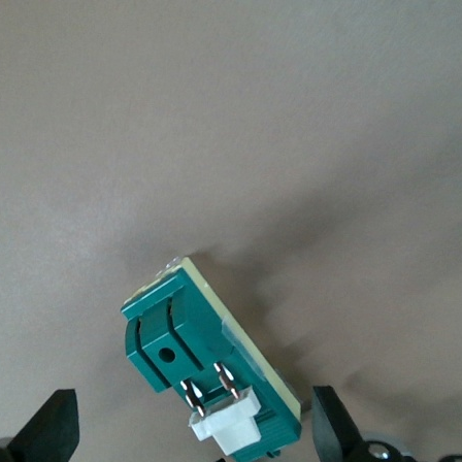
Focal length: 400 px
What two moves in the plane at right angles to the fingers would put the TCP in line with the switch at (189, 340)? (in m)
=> Left: 0.005 metres and up: 0.011 metres
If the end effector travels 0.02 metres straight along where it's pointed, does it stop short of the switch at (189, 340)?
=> Yes
